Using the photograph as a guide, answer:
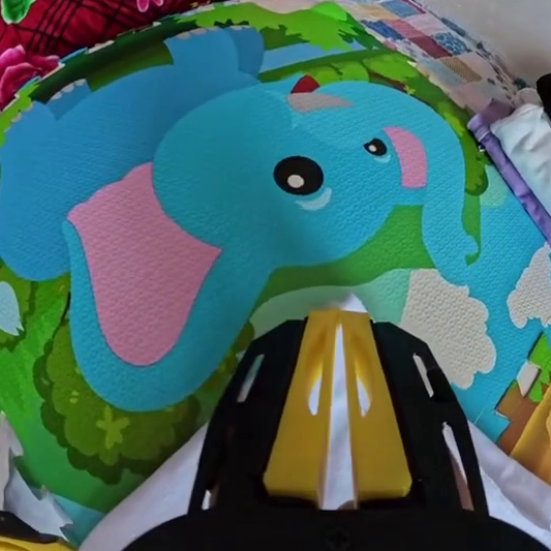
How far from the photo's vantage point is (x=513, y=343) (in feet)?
1.021

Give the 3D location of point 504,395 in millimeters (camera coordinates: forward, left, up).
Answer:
(285, -305, -156)

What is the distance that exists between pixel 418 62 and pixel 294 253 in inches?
22.01

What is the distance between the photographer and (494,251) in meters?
0.357

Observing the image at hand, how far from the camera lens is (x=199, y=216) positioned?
1.096 ft

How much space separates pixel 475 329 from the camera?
31.5 centimetres

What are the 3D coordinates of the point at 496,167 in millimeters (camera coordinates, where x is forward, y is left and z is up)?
(416, -390, 216)

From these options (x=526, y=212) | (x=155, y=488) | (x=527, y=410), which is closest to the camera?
(x=155, y=488)

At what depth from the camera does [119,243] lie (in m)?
0.318

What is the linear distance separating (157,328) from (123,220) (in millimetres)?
136

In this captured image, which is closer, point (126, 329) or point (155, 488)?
point (155, 488)

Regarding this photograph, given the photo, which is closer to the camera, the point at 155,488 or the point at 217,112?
the point at 155,488

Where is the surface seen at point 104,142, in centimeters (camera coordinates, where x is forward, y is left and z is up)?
(36.1, 24.3, 18.8)

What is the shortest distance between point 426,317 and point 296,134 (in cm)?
29.9

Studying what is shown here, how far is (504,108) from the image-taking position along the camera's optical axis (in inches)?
14.96

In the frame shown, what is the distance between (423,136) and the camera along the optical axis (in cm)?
41.4

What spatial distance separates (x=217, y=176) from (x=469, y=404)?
16.62 inches

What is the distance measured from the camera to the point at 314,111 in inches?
15.96

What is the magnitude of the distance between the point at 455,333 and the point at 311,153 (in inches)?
11.90

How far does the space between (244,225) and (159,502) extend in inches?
11.96

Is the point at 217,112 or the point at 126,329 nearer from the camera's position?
the point at 126,329

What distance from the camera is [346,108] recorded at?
0.415 meters

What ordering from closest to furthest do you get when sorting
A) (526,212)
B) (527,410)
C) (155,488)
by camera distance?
1. (155,488)
2. (527,410)
3. (526,212)
